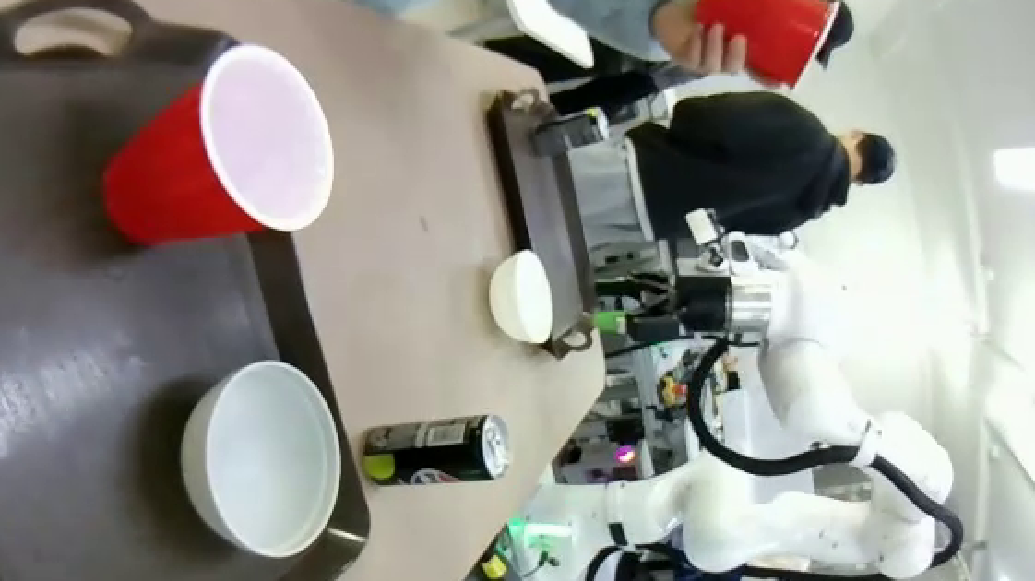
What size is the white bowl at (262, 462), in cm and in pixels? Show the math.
Actual size ≈ 11.4 cm
Edges: (261, 362), (261, 554)
Size in the image = 554 − 362 = 192 px
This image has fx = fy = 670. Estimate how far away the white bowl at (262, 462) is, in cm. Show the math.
Distance from the camera = focal length × actual size ÷ size in the image = 670 × 11.4 ÷ 192 = 39.8 cm
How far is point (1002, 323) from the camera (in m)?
2.813
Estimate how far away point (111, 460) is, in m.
0.341
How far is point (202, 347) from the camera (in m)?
0.416
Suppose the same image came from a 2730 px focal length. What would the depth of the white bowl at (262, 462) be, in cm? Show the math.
Distance from the camera = focal length × actual size ÷ size in the image = 2730 × 11.4 ÷ 192 = 162.1 cm
